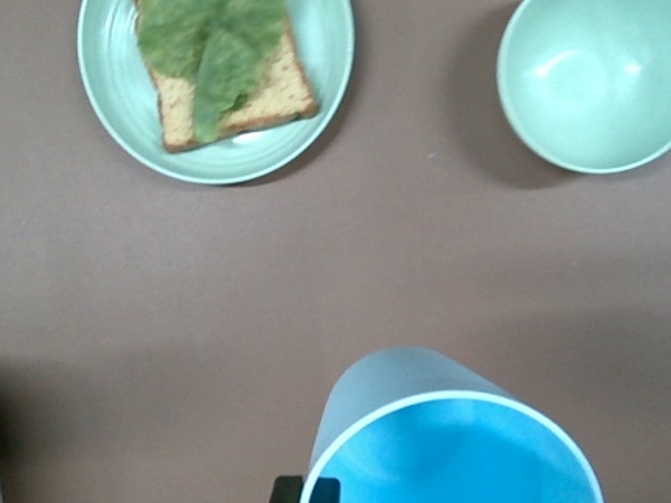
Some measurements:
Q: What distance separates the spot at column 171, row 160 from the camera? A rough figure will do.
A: 0.46 metres
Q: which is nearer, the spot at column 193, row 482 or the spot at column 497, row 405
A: The spot at column 497, row 405
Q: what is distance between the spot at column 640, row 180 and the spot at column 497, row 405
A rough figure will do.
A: 0.31 metres
